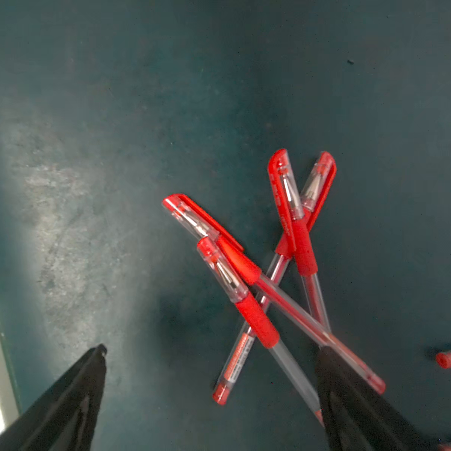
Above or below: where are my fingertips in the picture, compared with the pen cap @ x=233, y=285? The fingertips appear below the pen cap @ x=233, y=285 in the picture.
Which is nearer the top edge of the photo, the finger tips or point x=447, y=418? The finger tips are closer to the top edge than point x=447, y=418.
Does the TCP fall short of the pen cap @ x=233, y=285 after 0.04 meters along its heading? yes
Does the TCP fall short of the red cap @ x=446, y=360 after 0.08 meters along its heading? no
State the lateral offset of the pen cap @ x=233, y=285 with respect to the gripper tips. That's 0.016 meters right.
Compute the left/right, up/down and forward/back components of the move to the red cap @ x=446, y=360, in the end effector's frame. Move the gripper 0.156 meters right, 0.062 meters down and 0.047 meters forward.
